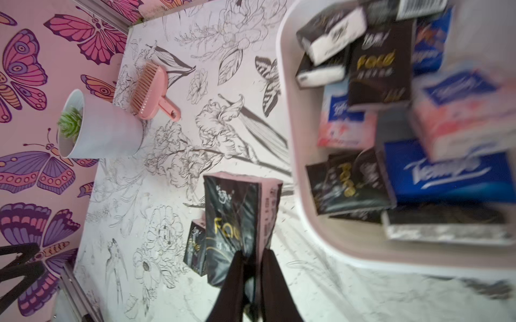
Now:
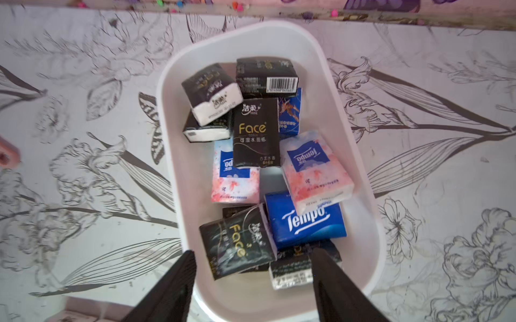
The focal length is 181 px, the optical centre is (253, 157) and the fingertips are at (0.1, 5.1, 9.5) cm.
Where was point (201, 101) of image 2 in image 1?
[319, 36]
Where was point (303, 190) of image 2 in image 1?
[447, 125]
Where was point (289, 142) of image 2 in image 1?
[424, 78]
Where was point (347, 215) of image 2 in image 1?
out of view
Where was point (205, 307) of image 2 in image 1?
[311, 232]
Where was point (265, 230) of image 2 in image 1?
[380, 174]
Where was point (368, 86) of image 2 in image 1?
out of view
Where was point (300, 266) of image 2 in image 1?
[431, 219]
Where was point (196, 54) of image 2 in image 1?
[311, 1]
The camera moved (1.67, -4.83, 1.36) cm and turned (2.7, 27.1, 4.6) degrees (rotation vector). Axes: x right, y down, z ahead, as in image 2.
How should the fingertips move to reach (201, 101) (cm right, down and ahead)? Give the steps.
Same point in image 1: (319, 36)
Lens distortion: small, but non-square pixels can throw off triangulation
Depth ≈ 16.3 cm
Right of the camera ≈ -4.7 cm
Down from the camera ≈ -4.7 cm
From the fingertips = (right, down, depth) - fingertips = (-4.7, -4.7, 16.3) - (0.1, 5.1, 9.5) = (-4.8, -9.8, 6.8) cm
Between the fingers? no
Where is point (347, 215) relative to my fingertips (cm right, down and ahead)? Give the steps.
Same point in image 1: out of view, so can't triangulate
Depth ≈ 18.4 cm
Right of the camera ≈ 9.6 cm
Down from the camera ≈ 5.5 cm
From the fingertips = (right, down, depth) - fingertips = (9.6, 5.5, 18.4) - (0.1, 5.1, 9.5) = (9.5, 0.4, 8.9) cm
Between the fingers? no
